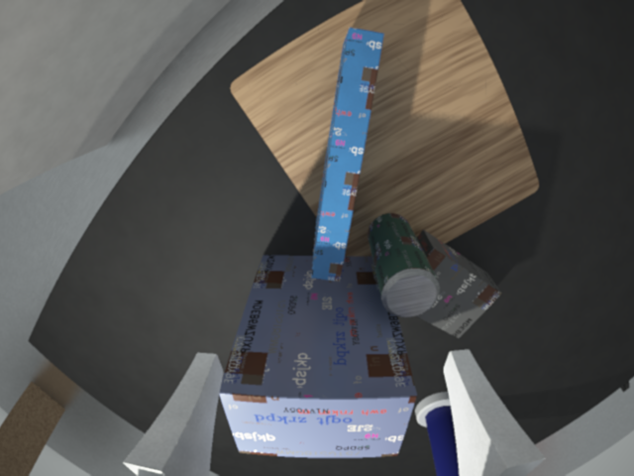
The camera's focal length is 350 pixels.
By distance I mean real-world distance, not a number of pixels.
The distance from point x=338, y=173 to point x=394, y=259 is 3.9 inches.
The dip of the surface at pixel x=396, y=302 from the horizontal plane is 0°.
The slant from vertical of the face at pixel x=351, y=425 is 90°.
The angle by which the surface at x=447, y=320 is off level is 0°.
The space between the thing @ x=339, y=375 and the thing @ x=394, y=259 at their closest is 0.3 inches.
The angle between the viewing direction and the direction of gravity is 26°.
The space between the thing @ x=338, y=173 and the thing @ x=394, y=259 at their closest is 1.5 inches.
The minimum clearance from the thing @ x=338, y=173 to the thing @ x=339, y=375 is 1.6 inches.
